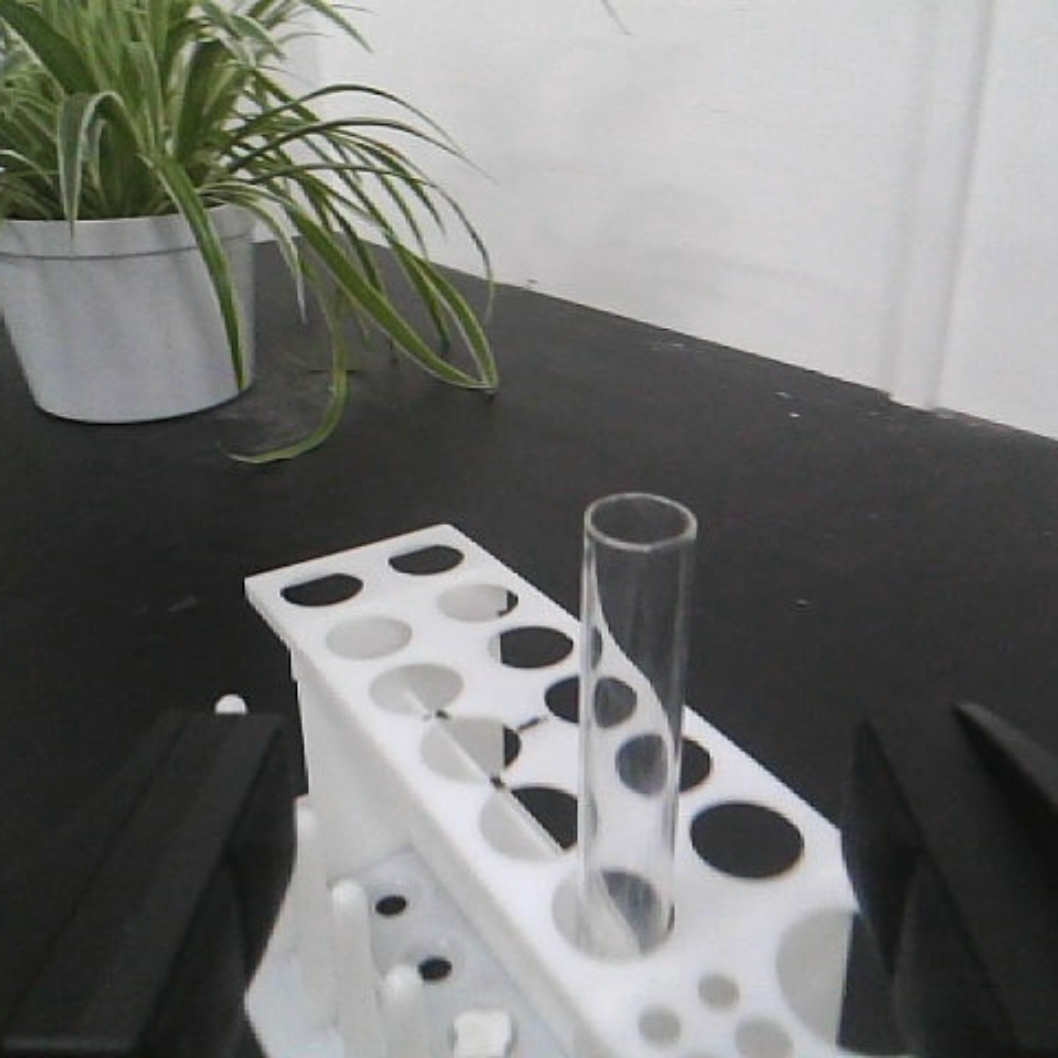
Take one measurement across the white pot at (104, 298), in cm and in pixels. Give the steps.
True span ≈ 12.7 cm
Edge pixels: (85, 222), (136, 420)
Span in the image = √((136 - 85)² + (420 - 222)²) = 204 px
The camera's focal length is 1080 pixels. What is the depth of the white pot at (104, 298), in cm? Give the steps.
Depth = focal length · true span / span in the image = 1080 · 12.7 / 204 = 67.2 cm
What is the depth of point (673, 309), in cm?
89.1
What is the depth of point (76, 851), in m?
0.087
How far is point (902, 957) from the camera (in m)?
0.096
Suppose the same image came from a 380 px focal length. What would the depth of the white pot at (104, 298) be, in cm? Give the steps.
Depth = focal length · true span / span in the image = 380 · 12.7 / 204 = 23.7 cm
